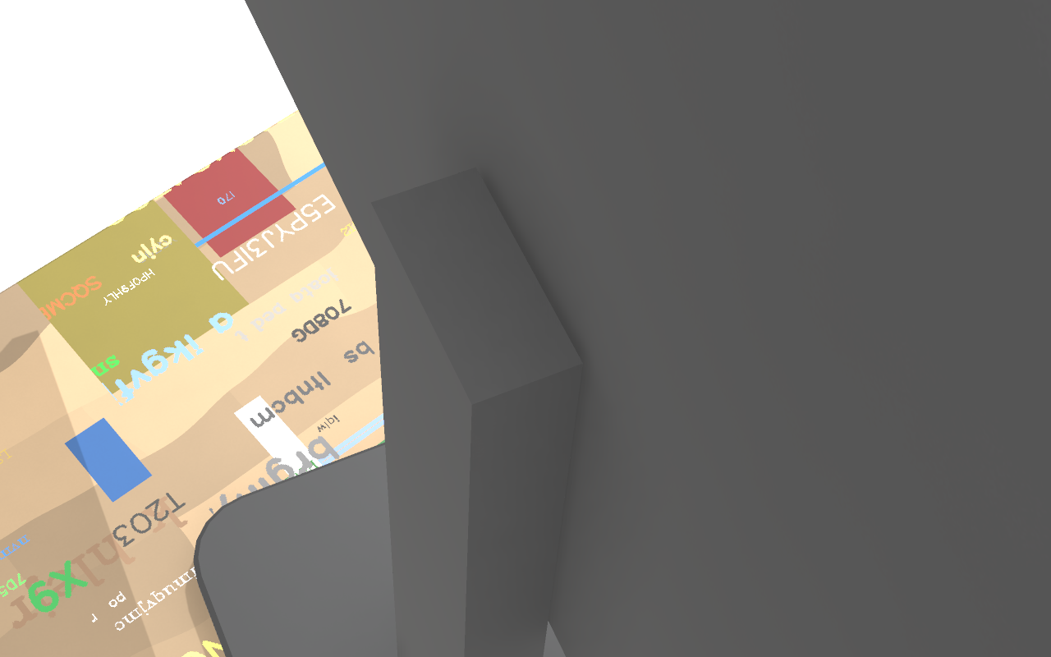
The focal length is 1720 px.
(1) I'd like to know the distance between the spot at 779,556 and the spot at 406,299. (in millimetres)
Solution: Approximately 118mm
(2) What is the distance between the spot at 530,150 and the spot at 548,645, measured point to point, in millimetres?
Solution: Approximately 303mm
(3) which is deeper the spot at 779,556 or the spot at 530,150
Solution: The spot at 530,150
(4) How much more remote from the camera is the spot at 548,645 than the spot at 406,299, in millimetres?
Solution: Approximately 233mm
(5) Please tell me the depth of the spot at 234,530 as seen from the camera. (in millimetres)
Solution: Approximately 626mm
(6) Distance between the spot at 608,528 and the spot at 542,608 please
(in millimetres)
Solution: Approximately 83mm
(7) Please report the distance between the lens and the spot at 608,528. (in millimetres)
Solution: Approximately 386mm
